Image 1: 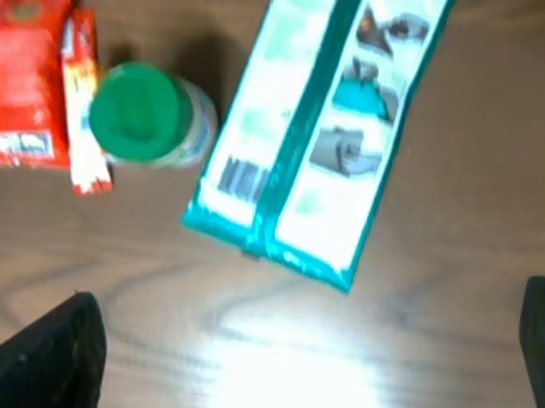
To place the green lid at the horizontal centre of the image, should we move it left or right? right
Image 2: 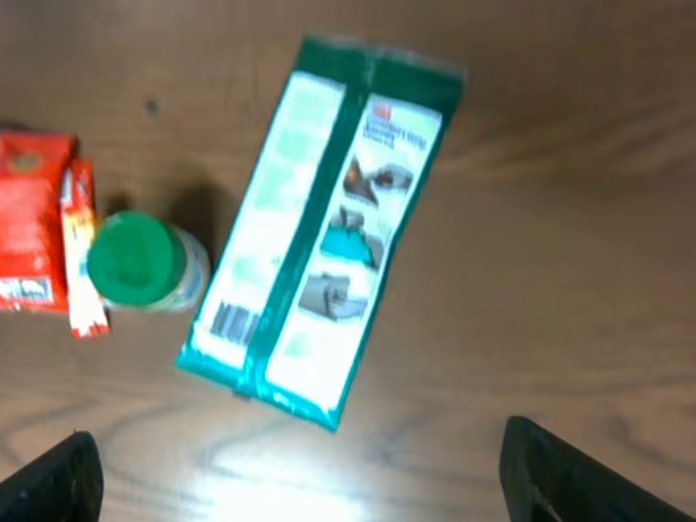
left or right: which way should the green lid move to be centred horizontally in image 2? right
